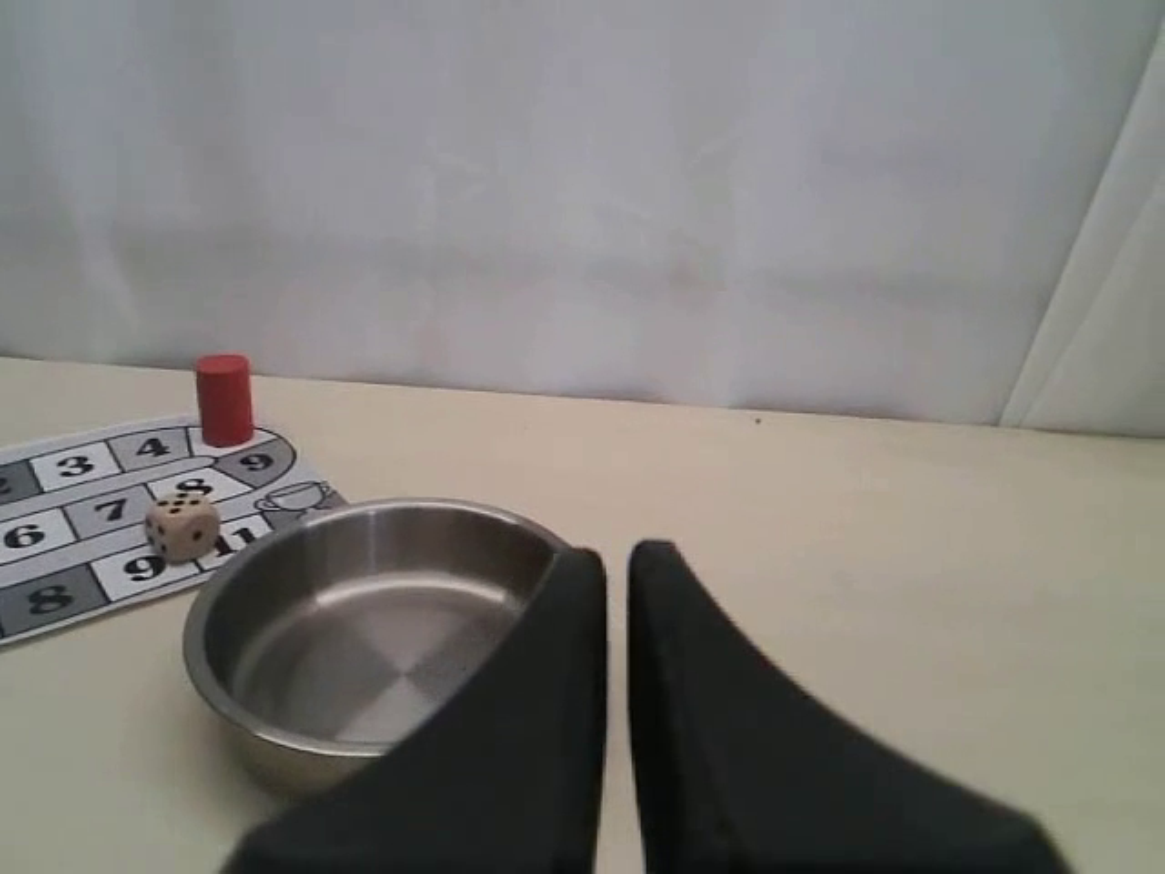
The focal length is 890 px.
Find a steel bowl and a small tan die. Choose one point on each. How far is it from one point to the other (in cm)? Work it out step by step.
Steel bowl: at (334, 636), depth ~ 44.2 cm
Small tan die: at (179, 519), depth ~ 48.2 cm
Offset across the image ~ 10.7 cm
Depth offset = 48.2 - 44.2 = 4.0 cm
Total distance = sqrt(offset across the image**2 + depth offset**2) = sqrt(10.7**2 + 4.0**2) = 11.4 cm
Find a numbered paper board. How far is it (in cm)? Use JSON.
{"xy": [79, 492], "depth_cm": 55.1}
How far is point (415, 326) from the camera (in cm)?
70.9
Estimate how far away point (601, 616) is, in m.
0.099
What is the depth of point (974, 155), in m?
0.635
